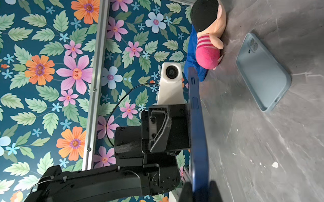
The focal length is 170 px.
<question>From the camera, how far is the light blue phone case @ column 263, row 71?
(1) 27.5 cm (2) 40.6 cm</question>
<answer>1</answer>
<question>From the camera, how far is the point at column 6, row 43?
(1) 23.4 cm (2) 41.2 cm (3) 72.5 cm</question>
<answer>3</answer>
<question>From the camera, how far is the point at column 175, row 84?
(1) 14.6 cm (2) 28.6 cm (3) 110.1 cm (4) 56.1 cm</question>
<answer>2</answer>
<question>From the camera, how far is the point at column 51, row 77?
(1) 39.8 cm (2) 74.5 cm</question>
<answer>2</answer>
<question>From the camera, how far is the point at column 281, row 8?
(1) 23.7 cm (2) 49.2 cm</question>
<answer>1</answer>
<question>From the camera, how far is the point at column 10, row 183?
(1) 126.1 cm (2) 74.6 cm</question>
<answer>2</answer>
